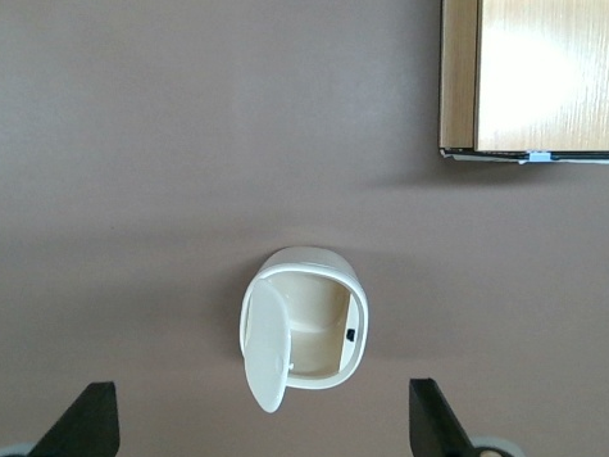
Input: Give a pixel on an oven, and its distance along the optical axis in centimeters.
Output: There isn't an oven in this view.
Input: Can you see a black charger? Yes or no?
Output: No.
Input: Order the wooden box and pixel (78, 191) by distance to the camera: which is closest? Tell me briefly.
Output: It's the wooden box.
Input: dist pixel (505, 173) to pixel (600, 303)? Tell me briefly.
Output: Best guess: 21.1 cm.
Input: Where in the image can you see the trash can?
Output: (308, 327)
